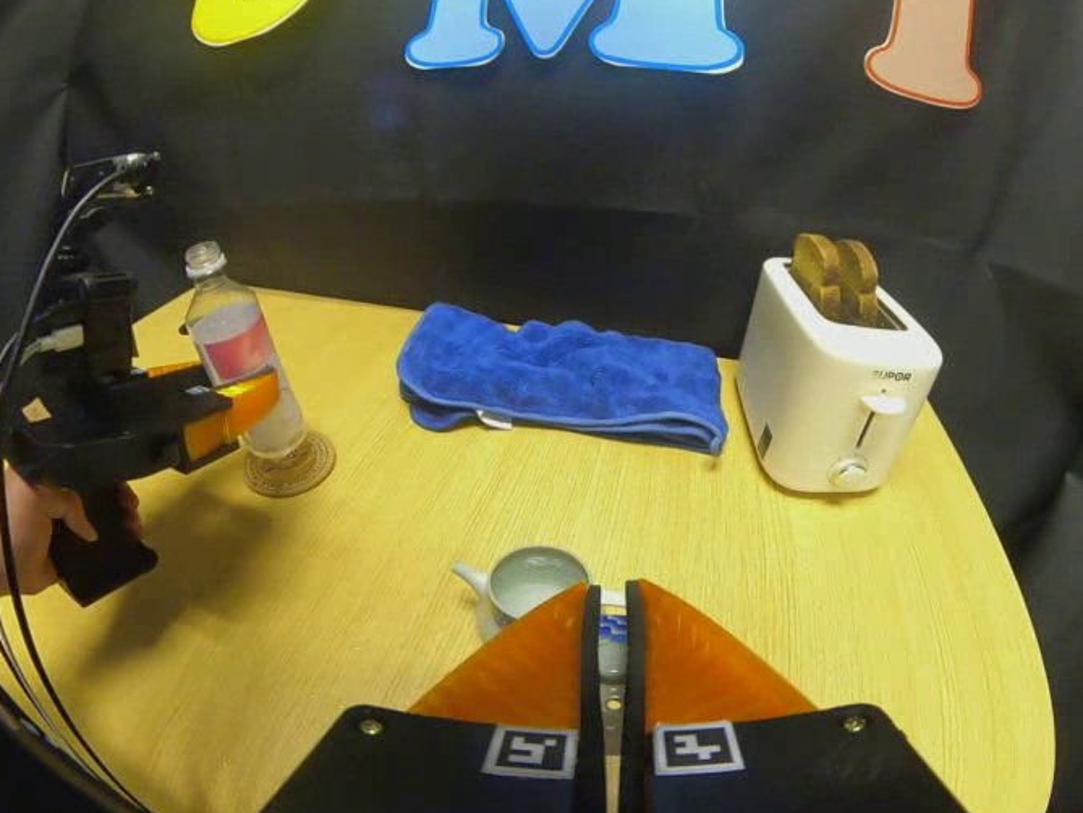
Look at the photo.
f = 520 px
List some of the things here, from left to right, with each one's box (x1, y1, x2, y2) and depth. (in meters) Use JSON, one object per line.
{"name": "round wooden coaster", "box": [244, 431, 337, 497], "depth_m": 0.389}
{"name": "blue towel", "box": [397, 303, 727, 455], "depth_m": 0.502}
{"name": "white toaster", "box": [737, 258, 942, 492], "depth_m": 0.373}

